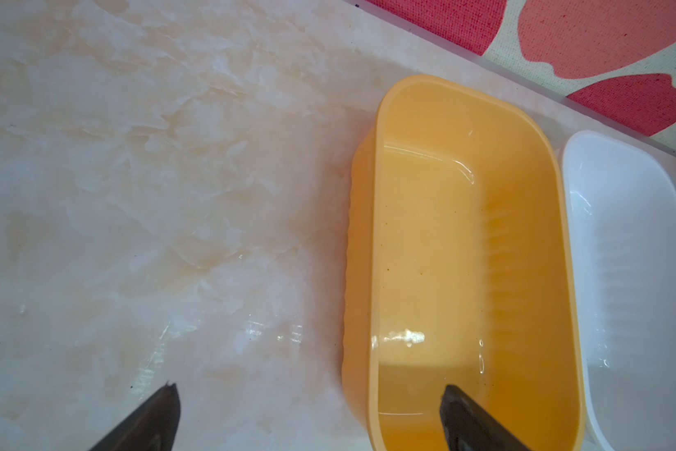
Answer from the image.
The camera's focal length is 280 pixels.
Q1. Which way should the end effector shift to line up with the yellow-orange plastic tub at (461,296), left or right?
A1. right

Q2. How far is the yellow-orange plastic tub at (461,296) from me, looking through this camera?
A2. 24.1 cm

